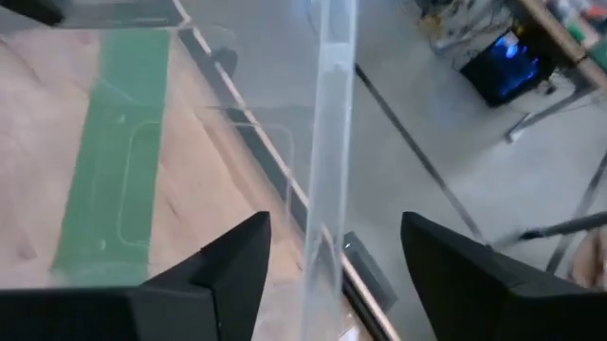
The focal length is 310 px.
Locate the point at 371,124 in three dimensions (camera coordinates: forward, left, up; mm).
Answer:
(2013, -407, 308)

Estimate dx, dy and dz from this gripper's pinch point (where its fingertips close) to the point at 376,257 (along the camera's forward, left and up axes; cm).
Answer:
(147.1, -33.4, -42.3)

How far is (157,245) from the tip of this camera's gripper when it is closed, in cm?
38.8

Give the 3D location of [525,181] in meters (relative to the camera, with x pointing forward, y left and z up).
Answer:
(2.492, -1.773, -0.081)

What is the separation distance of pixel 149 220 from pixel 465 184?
7.152ft

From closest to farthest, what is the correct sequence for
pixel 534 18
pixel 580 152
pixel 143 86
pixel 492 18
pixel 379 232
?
1. pixel 143 86
2. pixel 379 232
3. pixel 534 18
4. pixel 492 18
5. pixel 580 152

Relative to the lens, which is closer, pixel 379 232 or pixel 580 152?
pixel 379 232

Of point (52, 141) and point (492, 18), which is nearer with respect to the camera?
point (52, 141)

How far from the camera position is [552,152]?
9.527 feet

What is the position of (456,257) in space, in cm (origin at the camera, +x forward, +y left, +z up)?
(7.3, -3.5, -2.0)

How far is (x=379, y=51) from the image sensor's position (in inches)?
95.67

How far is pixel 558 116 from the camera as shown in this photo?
10.751 feet

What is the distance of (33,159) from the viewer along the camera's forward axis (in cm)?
40.0

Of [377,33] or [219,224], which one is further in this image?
[377,33]

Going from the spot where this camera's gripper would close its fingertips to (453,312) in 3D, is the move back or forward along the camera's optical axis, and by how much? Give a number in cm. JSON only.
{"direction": "back", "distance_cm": 3.5}

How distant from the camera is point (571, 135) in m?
3.21

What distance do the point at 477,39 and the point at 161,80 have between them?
305.1 cm

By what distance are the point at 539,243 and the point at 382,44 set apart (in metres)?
1.91

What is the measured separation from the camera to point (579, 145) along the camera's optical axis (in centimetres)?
320.1

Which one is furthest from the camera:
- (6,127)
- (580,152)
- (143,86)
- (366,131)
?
(580,152)

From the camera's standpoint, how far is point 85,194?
0.41 m

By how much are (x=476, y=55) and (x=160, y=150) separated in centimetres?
300.3

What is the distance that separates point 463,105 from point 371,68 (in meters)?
0.93

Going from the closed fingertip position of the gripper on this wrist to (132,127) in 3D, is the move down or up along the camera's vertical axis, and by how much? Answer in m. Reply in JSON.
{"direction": "up", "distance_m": 0.087}

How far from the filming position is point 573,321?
1.76 inches

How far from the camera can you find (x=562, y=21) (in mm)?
2155

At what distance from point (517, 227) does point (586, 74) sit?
3.930ft
